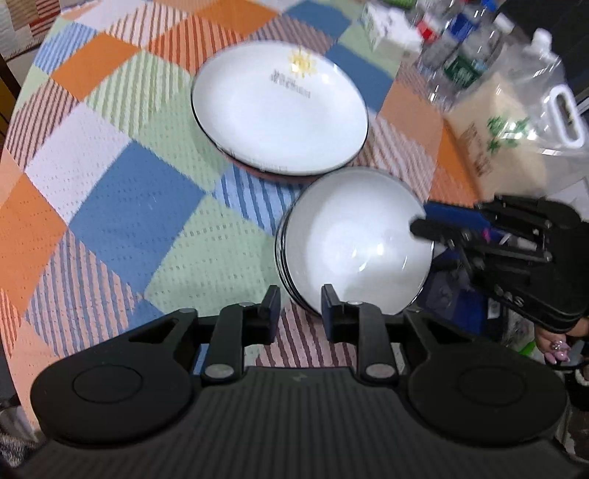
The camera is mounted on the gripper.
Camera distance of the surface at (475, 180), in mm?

382 mm.

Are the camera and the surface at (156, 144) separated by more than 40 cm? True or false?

False.

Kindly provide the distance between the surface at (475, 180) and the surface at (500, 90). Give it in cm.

15.9 cm.

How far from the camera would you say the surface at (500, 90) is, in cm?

28.9 cm.

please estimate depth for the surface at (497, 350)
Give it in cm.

5.7 cm.

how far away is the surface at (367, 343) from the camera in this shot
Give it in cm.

7.2 cm.

